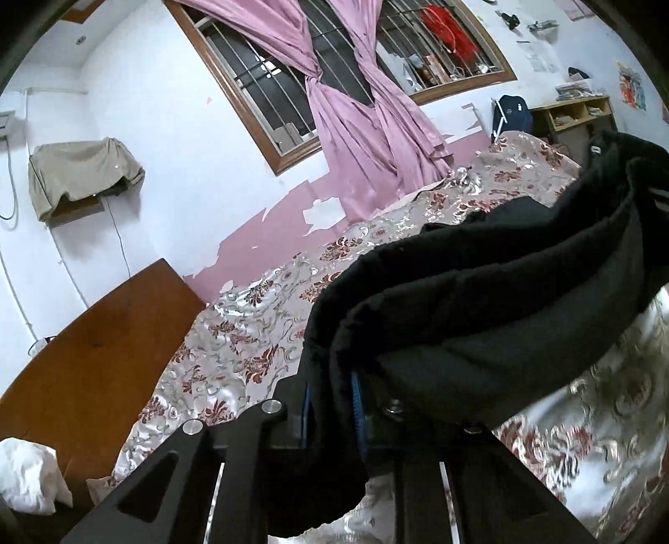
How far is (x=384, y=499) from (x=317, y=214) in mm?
1331

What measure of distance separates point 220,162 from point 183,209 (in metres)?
0.375

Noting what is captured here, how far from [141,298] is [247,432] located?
1.381 meters

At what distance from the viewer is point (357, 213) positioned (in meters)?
1.339

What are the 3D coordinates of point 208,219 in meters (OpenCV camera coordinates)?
(-0.722, -0.424, 1.363)

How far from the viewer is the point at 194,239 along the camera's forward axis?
1.408m

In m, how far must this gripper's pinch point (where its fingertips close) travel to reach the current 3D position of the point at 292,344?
0.422

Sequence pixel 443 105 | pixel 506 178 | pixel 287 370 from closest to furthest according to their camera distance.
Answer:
pixel 287 370 → pixel 506 178 → pixel 443 105

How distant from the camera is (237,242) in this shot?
56.32 inches

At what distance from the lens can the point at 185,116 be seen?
3.546 ft

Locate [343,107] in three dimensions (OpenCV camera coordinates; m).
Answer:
(0.065, -0.950, 1.082)

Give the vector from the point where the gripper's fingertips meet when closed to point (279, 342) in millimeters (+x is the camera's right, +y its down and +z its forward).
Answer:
(-119, 84, 456)

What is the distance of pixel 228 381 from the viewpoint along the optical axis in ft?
2.386

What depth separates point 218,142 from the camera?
1175mm

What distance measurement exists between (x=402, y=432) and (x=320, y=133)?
4.621 ft

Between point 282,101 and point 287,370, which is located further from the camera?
point 282,101

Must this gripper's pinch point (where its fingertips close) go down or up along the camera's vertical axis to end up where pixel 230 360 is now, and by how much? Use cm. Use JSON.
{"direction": "down", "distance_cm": 21.5}

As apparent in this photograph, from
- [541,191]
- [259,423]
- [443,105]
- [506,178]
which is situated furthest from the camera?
[443,105]

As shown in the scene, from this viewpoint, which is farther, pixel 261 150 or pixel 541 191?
pixel 261 150

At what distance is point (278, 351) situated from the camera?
1.828 ft

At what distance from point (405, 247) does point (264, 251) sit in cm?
143.7

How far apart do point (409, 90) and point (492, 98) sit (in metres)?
0.561

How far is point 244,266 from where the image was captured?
1496 mm

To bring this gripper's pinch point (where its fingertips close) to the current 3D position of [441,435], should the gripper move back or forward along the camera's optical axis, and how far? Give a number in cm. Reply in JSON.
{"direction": "back", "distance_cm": 6.9}

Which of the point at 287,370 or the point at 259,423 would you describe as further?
the point at 287,370

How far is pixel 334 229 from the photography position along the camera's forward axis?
4.615 feet

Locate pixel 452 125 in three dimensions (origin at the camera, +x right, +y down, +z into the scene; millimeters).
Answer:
(701, -952, 1132)
